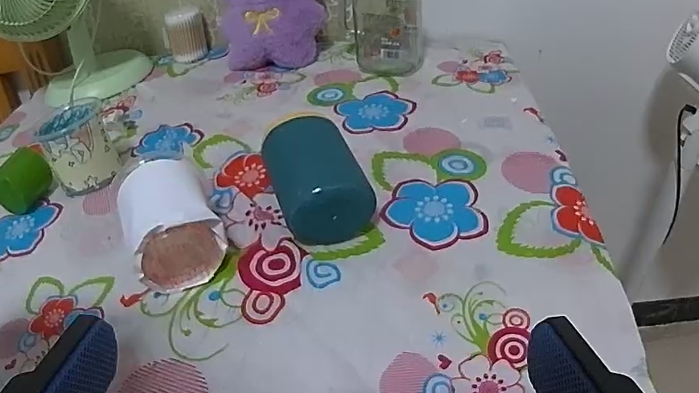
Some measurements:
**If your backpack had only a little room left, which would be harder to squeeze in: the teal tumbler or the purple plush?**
the purple plush

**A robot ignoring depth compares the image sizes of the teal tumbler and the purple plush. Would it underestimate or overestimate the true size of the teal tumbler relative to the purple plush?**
overestimate

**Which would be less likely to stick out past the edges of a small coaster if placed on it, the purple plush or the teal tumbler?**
the teal tumbler

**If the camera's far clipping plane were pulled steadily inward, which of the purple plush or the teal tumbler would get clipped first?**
the purple plush

